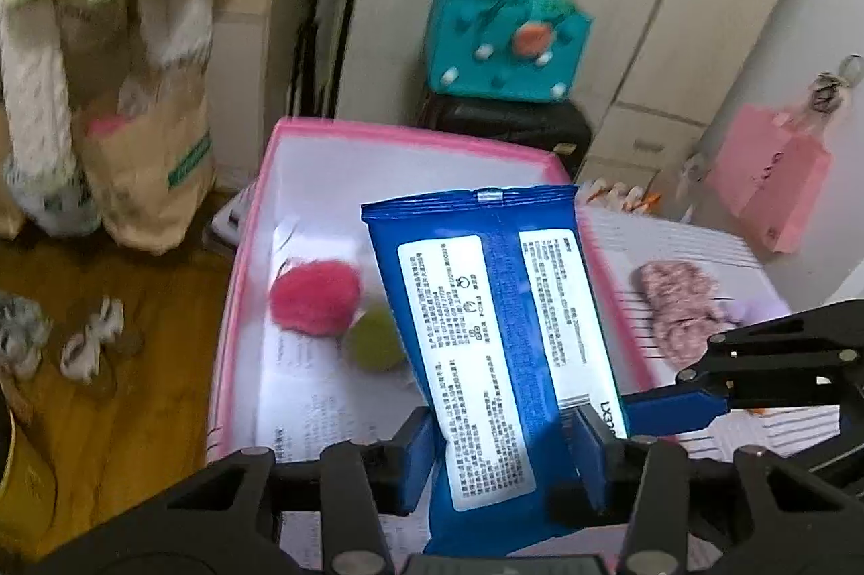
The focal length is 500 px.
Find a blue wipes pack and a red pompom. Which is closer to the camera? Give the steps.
Blue wipes pack: pixel (483, 274), depth: about 17.0 cm
Red pompom: pixel (312, 298), depth: about 30.4 cm
Compare the depths: 17.0 < 30.4
Closer: blue wipes pack
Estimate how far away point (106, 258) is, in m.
0.980
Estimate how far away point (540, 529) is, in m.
0.151
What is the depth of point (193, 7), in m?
0.772
